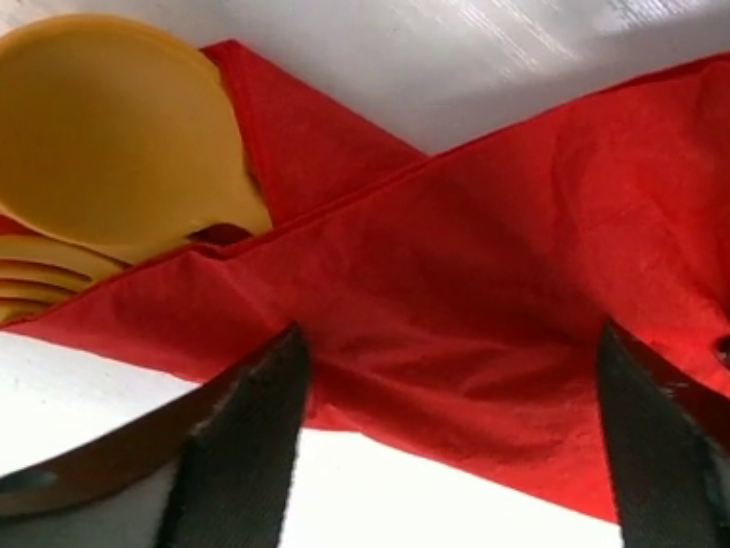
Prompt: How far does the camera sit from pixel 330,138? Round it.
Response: 13 centimeters.

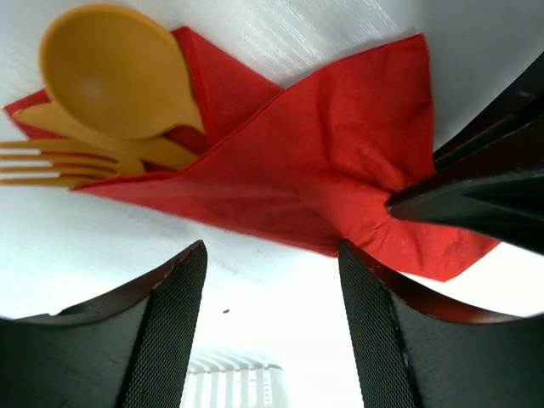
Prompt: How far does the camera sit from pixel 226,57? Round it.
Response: 11 centimeters.

